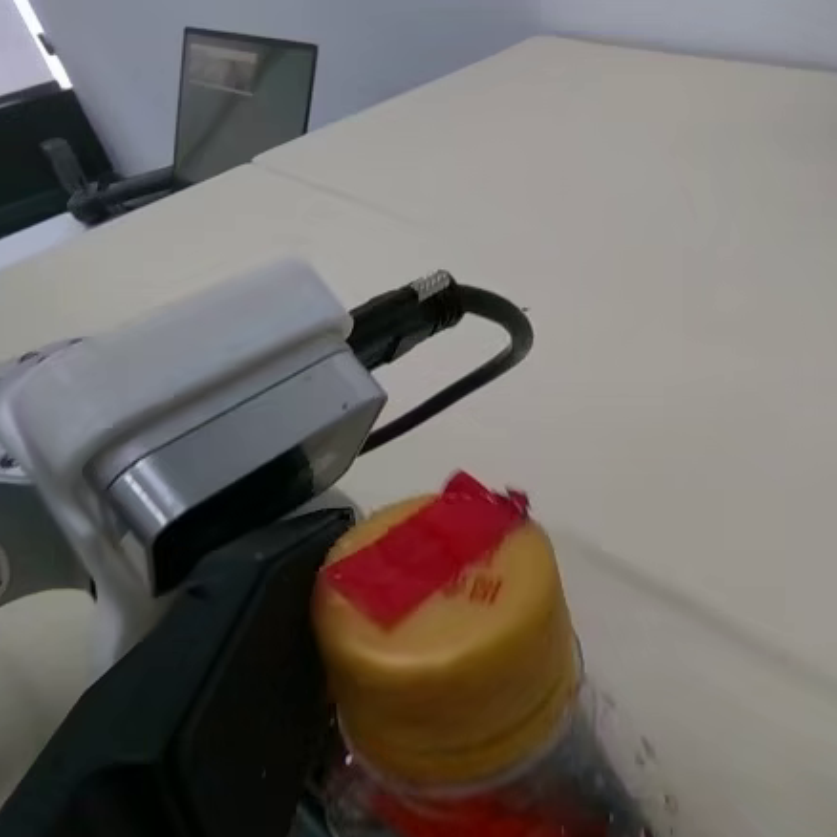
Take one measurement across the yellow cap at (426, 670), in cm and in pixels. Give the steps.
True size ≈ 2.9 cm
Endpoints: (333, 696), (571, 631)
Apparent size = √((571 - 333)² + (696 - 631)²) = 247 px
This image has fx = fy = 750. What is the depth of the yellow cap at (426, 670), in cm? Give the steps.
Distance = focal length · true size / apparent size = 750 · 2.9 / 247 = 8.8 cm
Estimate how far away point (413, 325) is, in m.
0.147
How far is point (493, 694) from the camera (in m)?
0.083
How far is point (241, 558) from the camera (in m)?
0.078
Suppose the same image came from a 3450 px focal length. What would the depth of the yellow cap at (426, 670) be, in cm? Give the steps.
Distance = focal length · true size / apparent size = 3450 · 2.9 / 247 = 40.5 cm
